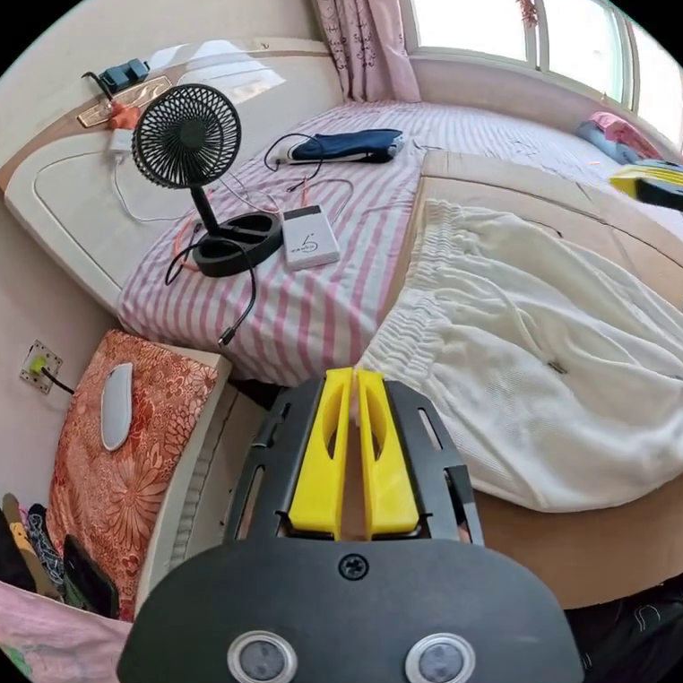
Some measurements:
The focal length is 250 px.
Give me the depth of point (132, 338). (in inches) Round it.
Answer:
about 18 in
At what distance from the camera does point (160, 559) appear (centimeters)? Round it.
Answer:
about 25 cm
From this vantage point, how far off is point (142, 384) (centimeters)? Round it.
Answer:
about 38 cm
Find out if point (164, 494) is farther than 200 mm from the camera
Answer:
yes
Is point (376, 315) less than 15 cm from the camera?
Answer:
no
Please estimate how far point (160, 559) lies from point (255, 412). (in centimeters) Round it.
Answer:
about 38 cm
